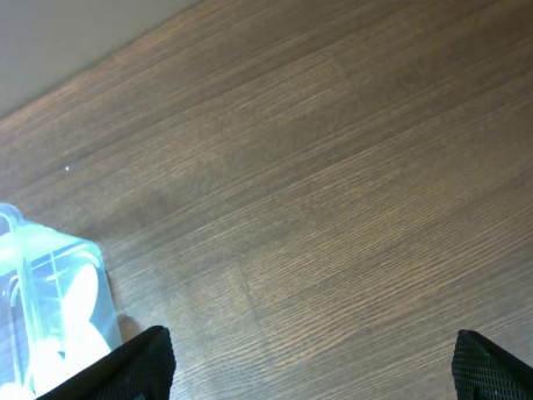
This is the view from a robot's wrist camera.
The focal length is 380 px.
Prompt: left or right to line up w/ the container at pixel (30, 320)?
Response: Left

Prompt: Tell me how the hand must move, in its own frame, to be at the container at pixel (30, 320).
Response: Left: 18.9 centimeters, down: 10.1 centimeters, forward: 12.3 centimeters

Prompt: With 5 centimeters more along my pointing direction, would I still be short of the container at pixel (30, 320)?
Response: Yes

